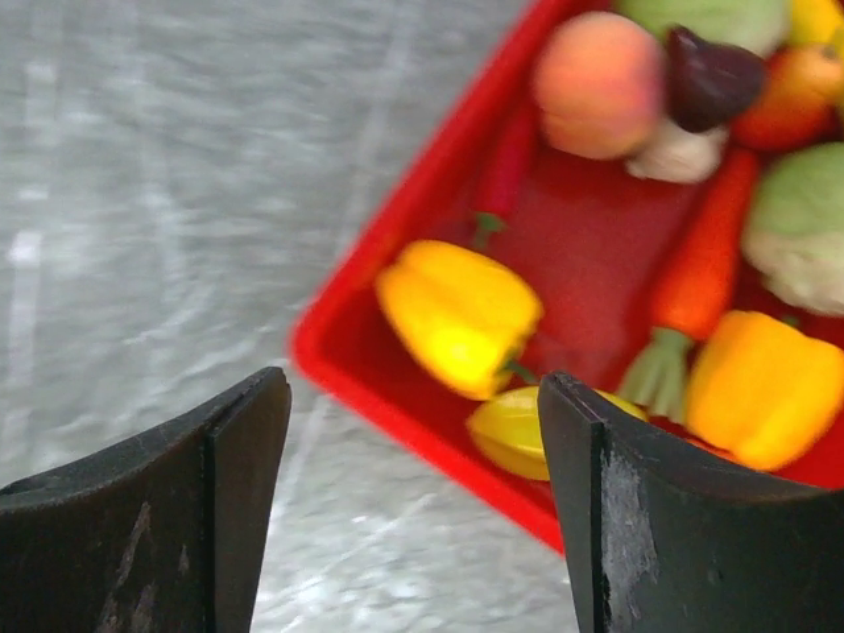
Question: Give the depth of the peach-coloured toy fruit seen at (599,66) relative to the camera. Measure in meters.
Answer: The peach-coloured toy fruit seen at (599,66) sits about 0.312 m away.

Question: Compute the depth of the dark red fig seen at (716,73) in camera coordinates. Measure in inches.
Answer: 11.6 in from the camera.

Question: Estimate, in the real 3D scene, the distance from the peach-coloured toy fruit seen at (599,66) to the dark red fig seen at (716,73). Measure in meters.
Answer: Just about 0.060 m.

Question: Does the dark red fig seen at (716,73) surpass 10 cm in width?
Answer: No

